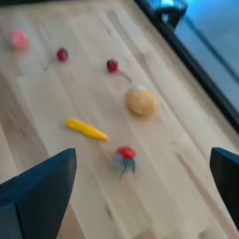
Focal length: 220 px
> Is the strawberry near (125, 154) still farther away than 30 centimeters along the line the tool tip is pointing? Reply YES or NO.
NO
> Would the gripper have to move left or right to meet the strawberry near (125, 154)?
left
